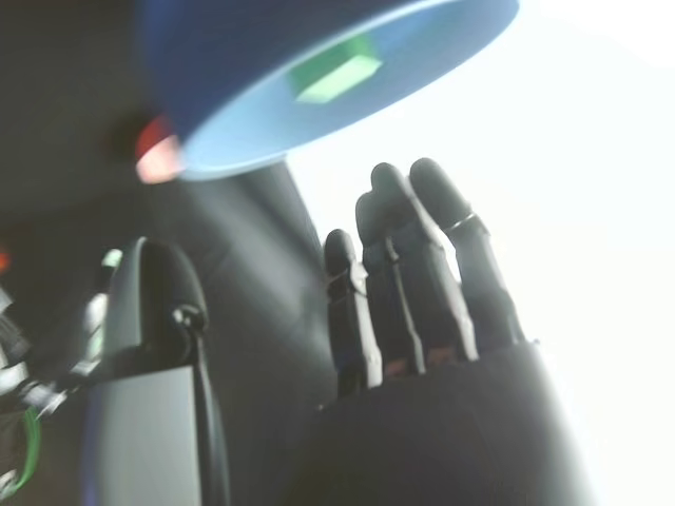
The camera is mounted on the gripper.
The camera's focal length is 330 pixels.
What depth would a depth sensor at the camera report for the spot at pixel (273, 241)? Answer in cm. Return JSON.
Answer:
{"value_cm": 60.7}
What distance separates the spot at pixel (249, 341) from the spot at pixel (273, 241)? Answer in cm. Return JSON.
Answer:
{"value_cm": 18.0}
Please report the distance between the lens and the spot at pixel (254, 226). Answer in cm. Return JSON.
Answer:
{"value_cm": 60.7}
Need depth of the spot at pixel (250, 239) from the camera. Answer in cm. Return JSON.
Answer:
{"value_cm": 60.2}
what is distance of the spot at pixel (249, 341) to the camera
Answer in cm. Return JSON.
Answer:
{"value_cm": 57.8}
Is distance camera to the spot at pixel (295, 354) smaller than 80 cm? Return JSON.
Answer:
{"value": true}
